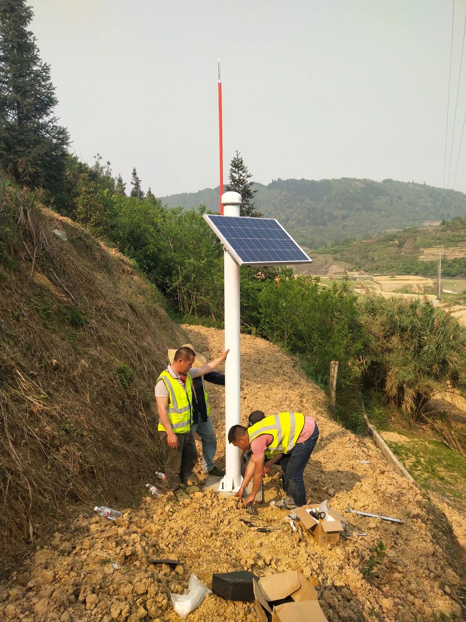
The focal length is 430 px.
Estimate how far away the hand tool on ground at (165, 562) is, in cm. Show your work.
Endpoints: (150, 560), (181, 563)
True span ≈ 26.8 cm
Span in the image = sqrt((181 - 150)^2 + (563 - 560)^2) = 31 px
Depth = focal length * true span / span in the image = 430 * 26.8 / 31 = 371.7 cm
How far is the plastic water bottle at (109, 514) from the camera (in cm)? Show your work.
Endpoints: (93, 507), (121, 517)
True span ≈ 29.5 cm
Span in the image = sqrt((121 - 93)^2 + (517 - 507)^2) = 30 px
Depth = focal length * true span / span in the image = 430 * 29.5 / 30 = 422.8 cm
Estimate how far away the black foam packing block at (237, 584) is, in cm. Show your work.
Endpoints: (212, 579), (258, 579)
True span ≈ 36.1 cm
Span in the image = 258 - 212 = 46 px
Depth = focal length * true span / span in the image = 430 * 36.1 / 46 = 337.5 cm
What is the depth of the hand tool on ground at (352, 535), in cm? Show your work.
Endpoints: (341, 536), (366, 533)
True span ≈ 27.4 cm
Span in the image = sqrt((366 - 341)^2 + (536 - 533)^2) = 25 px
Depth = focal length * true span / span in the image = 430 * 27.4 / 25 = 471.3 cm
